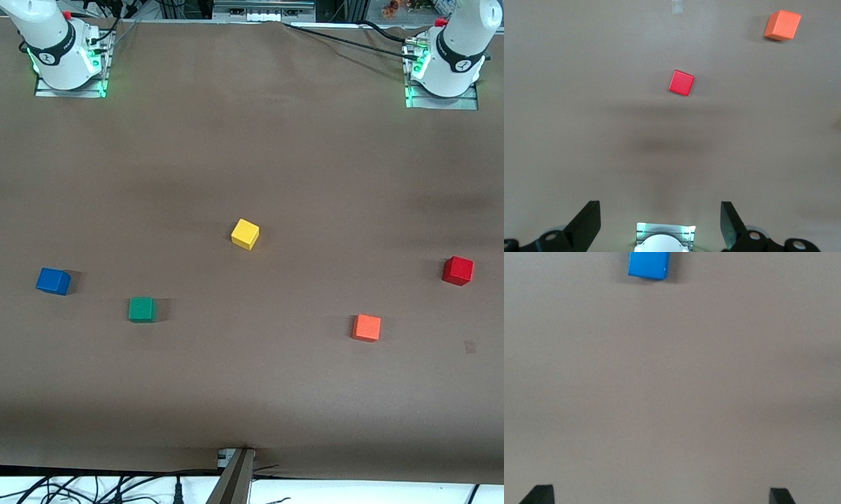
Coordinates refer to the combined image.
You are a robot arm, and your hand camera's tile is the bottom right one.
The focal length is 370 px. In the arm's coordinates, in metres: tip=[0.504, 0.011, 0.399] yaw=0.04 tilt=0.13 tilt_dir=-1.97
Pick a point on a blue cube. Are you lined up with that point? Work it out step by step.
Blue cube: at (647, 258)
Where the gripper would land: (694, 340)
Offset right in the image ≈ -0.059 m
Offset up in the image ≈ 0.119 m
Image right, in the arm's axes = (cos(yaw), sin(yaw)) = (cos(0.04), sin(0.04)) = (0.999, 0.040)
Image up, in the arm's axes = (-sin(yaw), cos(yaw)) = (-0.040, 0.999)
Move = offset right × image right + offset up × image up = -0.059 × (0.999, 0.040) + 0.119 × (-0.040, 0.999) = (-0.064, 0.117) m
New position = tip + move = (0.504, 0.011) + (-0.064, 0.117) = (0.440, 0.128) m
Distance to move = √((-0.064)² + 0.117²) = 0.133 m
Lined up (within 0.02 m)? 0.133 ≥ 0.02, so no
